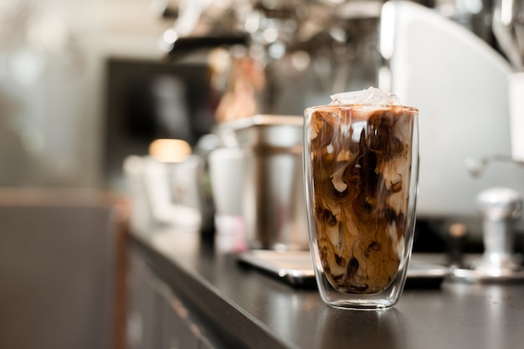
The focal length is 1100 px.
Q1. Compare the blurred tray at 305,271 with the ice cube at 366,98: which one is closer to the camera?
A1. The ice cube

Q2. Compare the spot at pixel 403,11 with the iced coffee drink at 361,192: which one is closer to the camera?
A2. The iced coffee drink at 361,192

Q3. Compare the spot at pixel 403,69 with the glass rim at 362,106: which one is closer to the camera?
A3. The glass rim at 362,106

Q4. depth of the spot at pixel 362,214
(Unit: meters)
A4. 0.775 meters

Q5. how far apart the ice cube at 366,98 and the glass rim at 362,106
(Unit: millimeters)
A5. 11 millimeters

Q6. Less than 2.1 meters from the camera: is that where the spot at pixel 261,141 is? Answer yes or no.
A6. Yes

